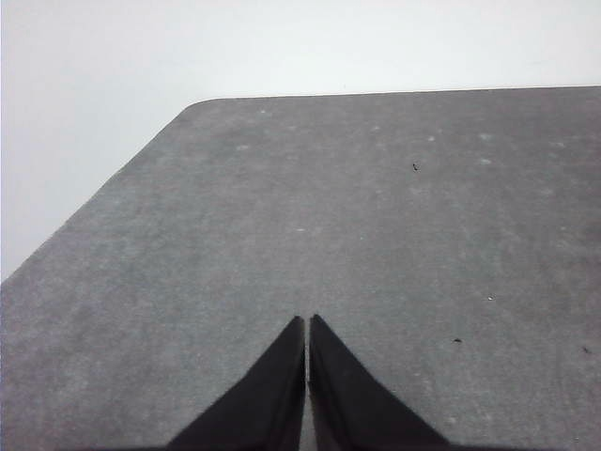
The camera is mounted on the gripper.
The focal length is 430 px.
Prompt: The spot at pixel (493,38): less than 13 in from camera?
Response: Nope

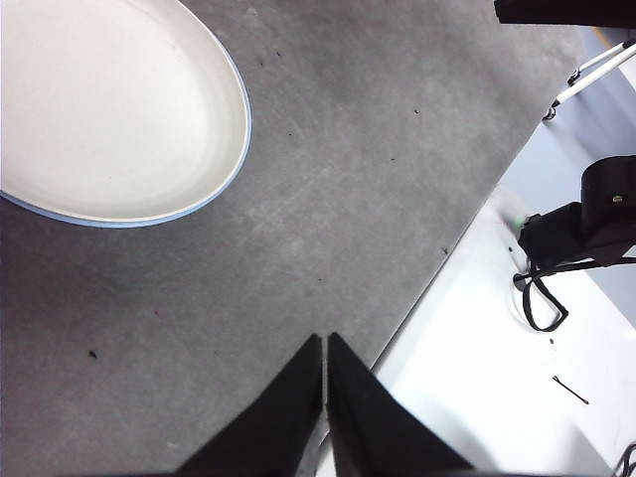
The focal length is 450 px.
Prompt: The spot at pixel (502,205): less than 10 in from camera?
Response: Nope

